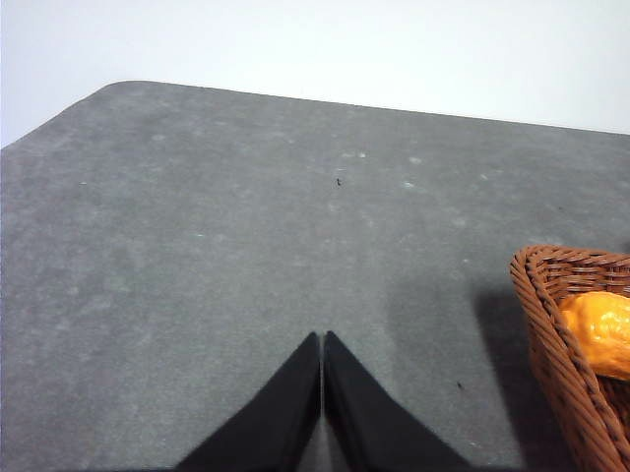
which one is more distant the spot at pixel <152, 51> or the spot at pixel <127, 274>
spot at pixel <152, 51>
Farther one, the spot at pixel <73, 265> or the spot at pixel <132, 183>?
spot at pixel <132, 183>
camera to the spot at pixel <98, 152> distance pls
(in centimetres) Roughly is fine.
48
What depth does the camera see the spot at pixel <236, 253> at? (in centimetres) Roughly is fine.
36
